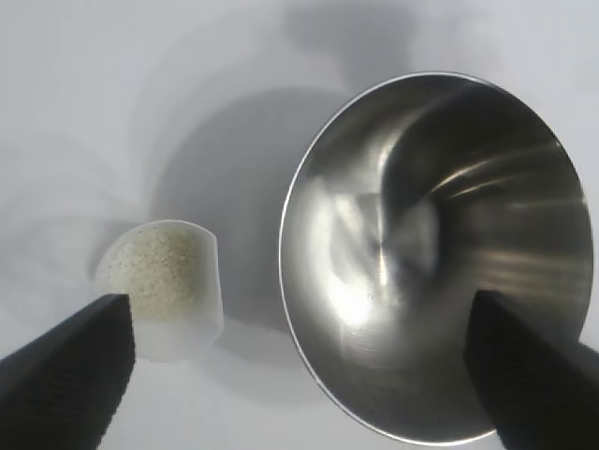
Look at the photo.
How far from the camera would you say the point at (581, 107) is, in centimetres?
44.2 cm
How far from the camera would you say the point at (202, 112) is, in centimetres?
33.5 cm
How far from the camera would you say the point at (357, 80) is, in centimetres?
37.4 cm
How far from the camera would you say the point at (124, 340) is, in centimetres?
11.7 cm
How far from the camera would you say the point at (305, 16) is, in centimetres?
36.3 cm
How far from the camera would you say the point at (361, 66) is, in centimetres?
37.6 cm
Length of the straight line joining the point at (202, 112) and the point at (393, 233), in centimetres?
16.5 cm
